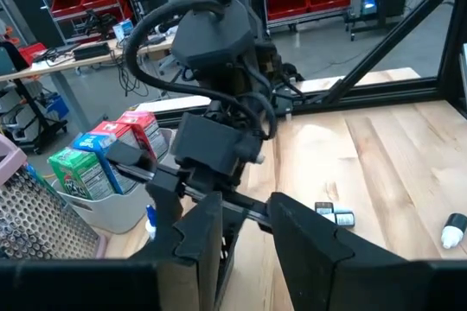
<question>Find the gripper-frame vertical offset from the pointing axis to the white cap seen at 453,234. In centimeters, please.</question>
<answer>13 down</answer>
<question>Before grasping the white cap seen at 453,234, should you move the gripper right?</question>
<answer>yes</answer>
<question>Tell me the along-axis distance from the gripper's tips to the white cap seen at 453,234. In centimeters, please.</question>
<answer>17</answer>
